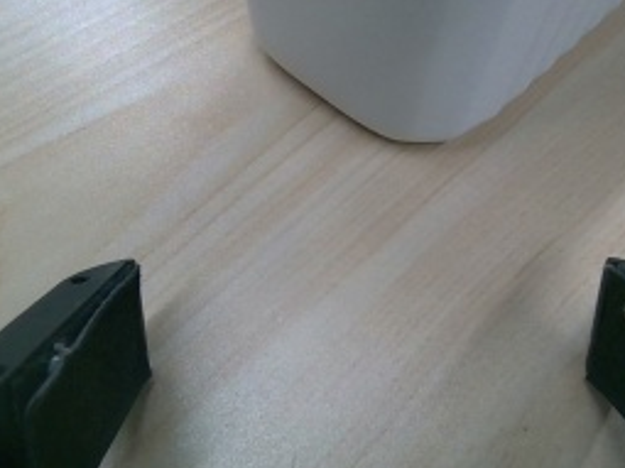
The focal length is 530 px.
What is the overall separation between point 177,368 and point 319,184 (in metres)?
0.055

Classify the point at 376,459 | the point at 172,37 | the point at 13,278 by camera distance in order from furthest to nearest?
1. the point at 172,37
2. the point at 13,278
3. the point at 376,459

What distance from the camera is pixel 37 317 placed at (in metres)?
0.072

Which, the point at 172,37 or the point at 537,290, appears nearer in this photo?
the point at 537,290

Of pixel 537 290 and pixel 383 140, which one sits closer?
pixel 537 290

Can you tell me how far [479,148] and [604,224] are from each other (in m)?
0.035

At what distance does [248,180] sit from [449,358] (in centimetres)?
6.4

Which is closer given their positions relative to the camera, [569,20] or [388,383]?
[388,383]

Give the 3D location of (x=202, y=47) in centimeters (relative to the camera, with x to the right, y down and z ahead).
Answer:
(-3.2, -5.4, 15.7)

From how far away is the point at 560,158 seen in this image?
0.446 feet

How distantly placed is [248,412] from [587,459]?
0.066 m

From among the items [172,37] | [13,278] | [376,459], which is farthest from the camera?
[172,37]

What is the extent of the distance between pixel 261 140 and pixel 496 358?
0.078 metres

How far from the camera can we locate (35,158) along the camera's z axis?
0.451 feet

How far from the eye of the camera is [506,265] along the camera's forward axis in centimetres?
12.1

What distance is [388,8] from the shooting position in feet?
0.348

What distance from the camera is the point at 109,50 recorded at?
0.156 metres

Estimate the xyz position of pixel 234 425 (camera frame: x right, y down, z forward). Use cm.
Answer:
(-1.5, 3.8, 10.4)

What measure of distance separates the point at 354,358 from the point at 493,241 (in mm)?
44

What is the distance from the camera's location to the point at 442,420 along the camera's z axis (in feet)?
0.343

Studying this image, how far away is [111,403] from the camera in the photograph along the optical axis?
0.079 metres

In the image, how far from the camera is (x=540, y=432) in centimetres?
10.3

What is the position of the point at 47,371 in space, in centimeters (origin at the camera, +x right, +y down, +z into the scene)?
(-3.2, 1.7, 6.4)
